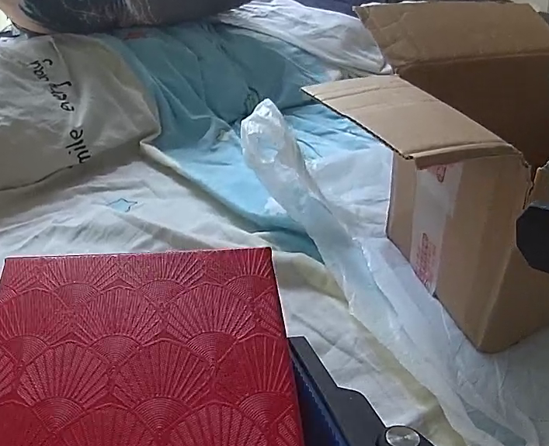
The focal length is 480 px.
### Which is farther out, the spot at pixel x=507, y=115 or the spot at pixel x=5, y=310? Answer in JSON.
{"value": "spot at pixel x=507, y=115"}

### Say which is nearer to the lens: the spot at pixel x=410, y=277 or the spot at pixel x=266, y=338. Answer in JSON.
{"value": "spot at pixel x=266, y=338"}

### Let me know the depth of the red embossed box seen at x=135, y=387. Give it in metres. Answer in JSON.
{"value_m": 0.083}

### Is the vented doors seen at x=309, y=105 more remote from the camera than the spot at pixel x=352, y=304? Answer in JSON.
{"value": null}

